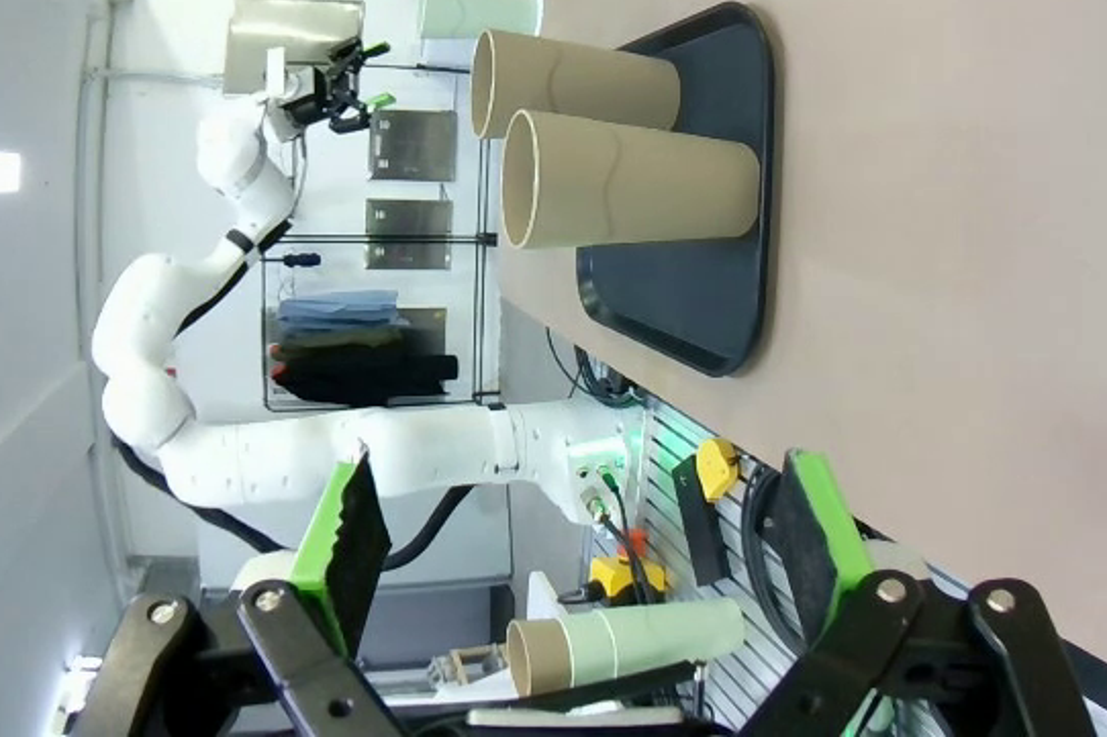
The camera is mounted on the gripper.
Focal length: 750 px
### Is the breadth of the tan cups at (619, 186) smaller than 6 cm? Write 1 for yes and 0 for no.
0

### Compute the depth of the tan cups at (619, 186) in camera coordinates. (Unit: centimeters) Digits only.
43.6

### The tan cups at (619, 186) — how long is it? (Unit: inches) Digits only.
6.7

